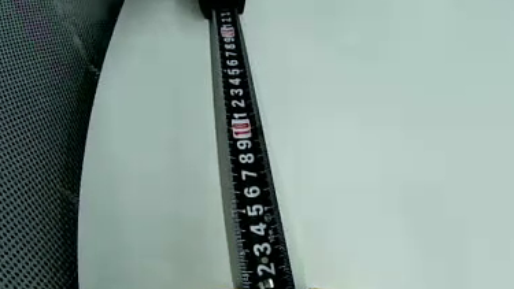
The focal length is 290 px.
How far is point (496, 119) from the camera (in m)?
0.180
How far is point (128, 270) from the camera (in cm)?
13.0
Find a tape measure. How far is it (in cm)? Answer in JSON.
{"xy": [252, 218], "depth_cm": 13.8}
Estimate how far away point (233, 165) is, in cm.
15.7
